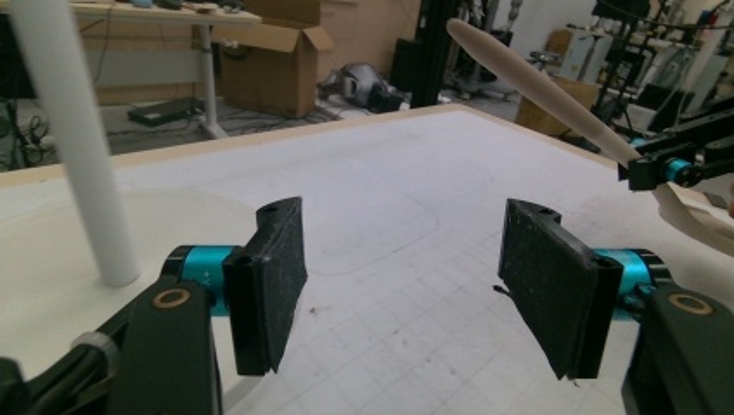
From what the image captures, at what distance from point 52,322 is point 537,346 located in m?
0.272

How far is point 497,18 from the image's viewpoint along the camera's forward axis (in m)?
3.871

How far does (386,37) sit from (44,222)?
344.5cm

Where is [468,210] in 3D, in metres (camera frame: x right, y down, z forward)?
(0.099, 0.003, 0.369)

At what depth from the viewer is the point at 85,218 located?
192 mm

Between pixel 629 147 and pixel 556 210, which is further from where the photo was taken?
pixel 556 210

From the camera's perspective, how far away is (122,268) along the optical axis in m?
0.213

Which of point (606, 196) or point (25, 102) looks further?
point (25, 102)

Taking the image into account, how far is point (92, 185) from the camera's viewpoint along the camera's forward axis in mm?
183

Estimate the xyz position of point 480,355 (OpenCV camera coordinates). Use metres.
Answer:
(0.067, 0.088, 0.222)

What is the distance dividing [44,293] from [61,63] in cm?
13.0

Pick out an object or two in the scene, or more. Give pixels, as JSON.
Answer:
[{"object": "utensil", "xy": [539, 89]}]

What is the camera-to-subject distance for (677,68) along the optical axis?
297.1 centimetres

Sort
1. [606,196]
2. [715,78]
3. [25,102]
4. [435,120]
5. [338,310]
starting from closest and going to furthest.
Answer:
[338,310] < [606,196] < [435,120] < [25,102] < [715,78]

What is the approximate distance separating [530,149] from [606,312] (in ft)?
1.715

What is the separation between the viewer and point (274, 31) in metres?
2.076

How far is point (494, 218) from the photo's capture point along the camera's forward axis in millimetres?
360

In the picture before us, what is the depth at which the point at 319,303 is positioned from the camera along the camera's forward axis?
24.1cm
